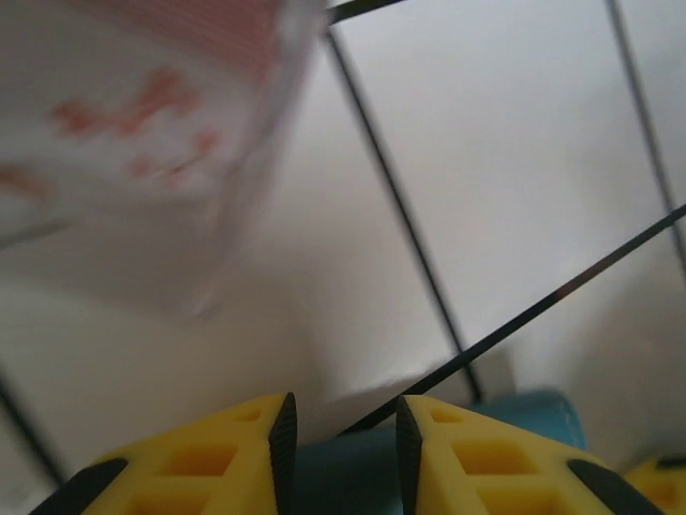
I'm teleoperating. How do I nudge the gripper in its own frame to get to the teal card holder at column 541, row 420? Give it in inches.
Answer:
Right by 2.0in, then down by 0.5in, then forward by 0.4in.
